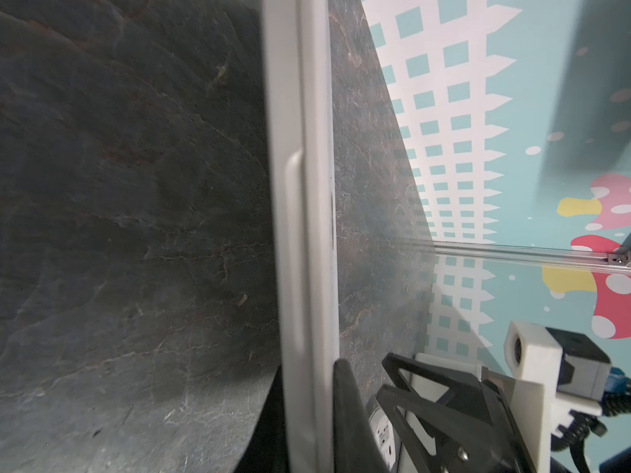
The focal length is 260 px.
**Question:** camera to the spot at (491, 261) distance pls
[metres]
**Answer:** 0.808 metres.

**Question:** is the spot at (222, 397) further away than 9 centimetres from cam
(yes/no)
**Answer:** Yes.

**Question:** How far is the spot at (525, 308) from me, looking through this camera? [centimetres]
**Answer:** It's roughly 72.3 centimetres from the lens.

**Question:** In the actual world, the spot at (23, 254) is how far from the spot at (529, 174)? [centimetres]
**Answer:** My estimate is 68.9 centimetres.

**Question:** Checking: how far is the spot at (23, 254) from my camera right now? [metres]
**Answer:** Estimated at 0.090 metres.

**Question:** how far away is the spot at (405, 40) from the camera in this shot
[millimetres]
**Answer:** Its depth is about 365 millimetres.

